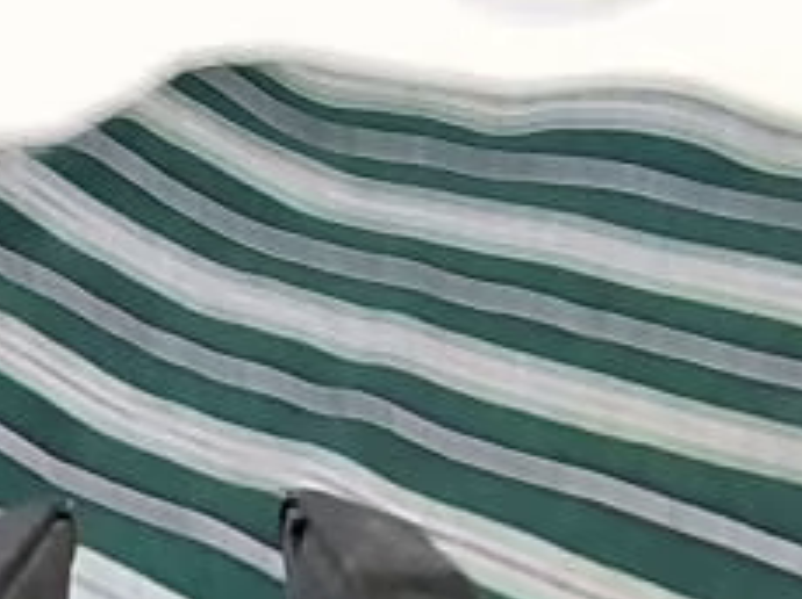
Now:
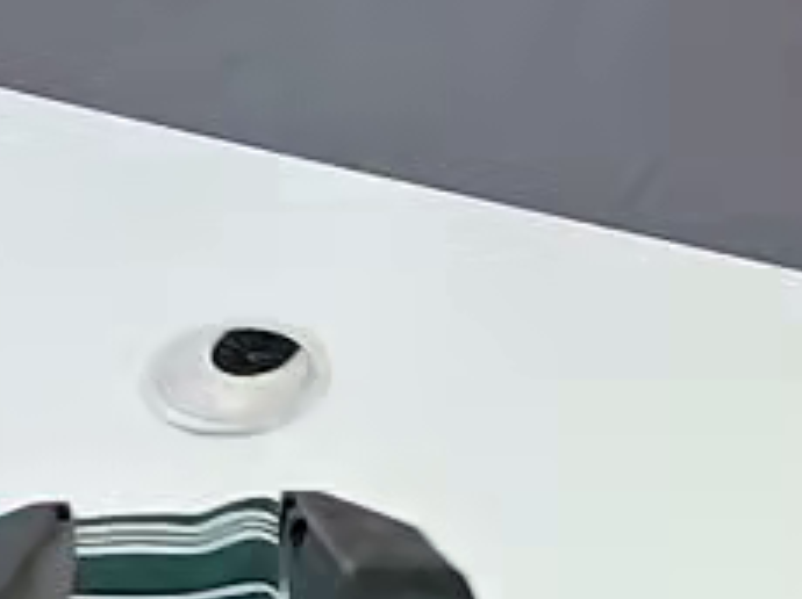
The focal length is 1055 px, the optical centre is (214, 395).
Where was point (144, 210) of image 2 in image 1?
out of view
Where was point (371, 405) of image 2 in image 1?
out of view
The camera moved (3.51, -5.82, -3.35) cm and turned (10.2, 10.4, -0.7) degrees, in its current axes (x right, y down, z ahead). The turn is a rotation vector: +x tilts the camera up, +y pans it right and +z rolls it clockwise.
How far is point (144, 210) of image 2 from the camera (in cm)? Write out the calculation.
Same point in image 1: out of view, so can't triangulate
Depth ≈ 43.6 cm
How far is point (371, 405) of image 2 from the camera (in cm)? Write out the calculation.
Same point in image 1: out of view, so can't triangulate
Depth ≈ 33.1 cm
